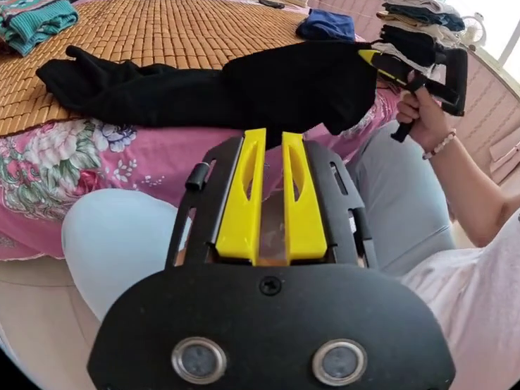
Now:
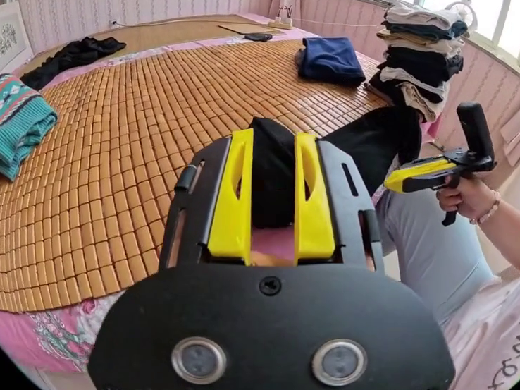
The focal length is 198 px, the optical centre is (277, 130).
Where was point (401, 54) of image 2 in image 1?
[394, 33]
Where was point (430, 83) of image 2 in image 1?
[416, 61]
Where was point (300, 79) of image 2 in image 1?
[296, 35]
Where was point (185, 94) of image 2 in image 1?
[191, 22]
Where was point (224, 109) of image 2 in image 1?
[220, 36]
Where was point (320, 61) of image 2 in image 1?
[318, 25]
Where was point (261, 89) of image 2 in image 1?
[258, 32]
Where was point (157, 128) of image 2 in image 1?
[160, 35]
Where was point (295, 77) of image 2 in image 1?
[292, 33]
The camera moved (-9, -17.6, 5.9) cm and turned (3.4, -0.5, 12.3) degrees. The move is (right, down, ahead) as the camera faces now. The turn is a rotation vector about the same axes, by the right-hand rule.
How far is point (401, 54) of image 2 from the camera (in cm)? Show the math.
Match in image 1: (394, 33)
Lens distortion: too large to triangulate
Depth by eye ≈ 69.4 cm
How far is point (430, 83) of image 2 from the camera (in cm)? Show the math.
Match in image 1: (416, 61)
Lens distortion: too large to triangulate
Depth by eye ≈ 62.8 cm
